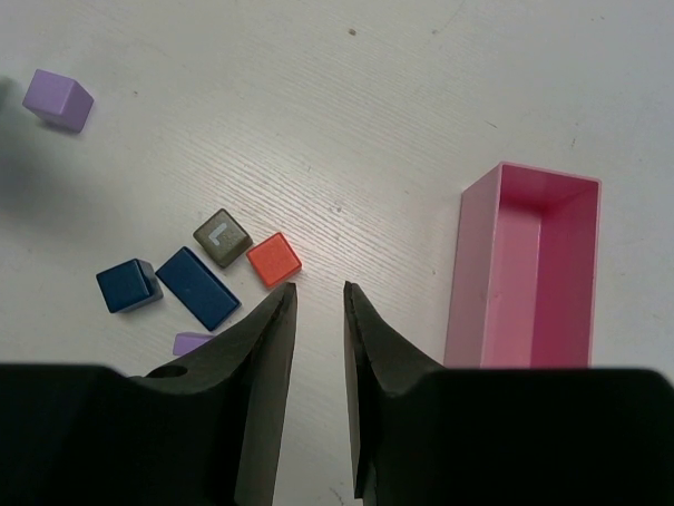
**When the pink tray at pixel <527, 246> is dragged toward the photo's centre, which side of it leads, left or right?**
left

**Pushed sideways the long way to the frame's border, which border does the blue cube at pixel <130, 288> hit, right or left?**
right

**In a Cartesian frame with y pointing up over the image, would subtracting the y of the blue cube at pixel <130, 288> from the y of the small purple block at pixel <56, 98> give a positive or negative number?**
positive

